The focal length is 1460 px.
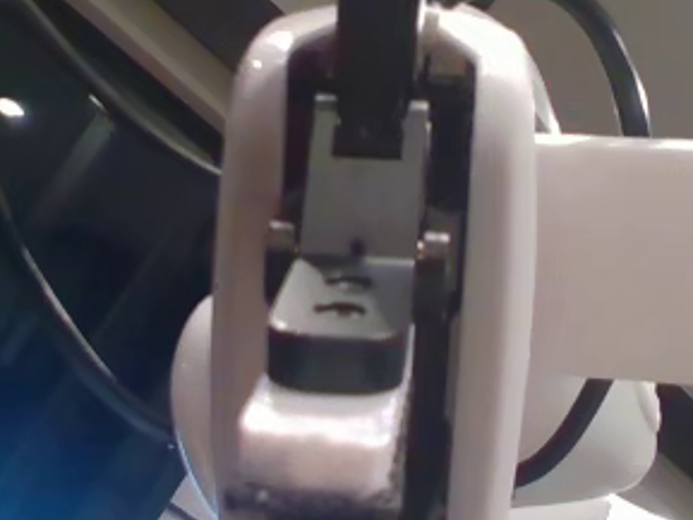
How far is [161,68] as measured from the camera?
320.2 cm

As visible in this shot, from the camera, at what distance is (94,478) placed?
353.6 centimetres

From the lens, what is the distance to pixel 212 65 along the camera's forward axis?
127.64 inches

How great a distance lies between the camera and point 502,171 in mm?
195

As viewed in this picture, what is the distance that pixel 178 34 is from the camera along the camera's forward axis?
3209 millimetres
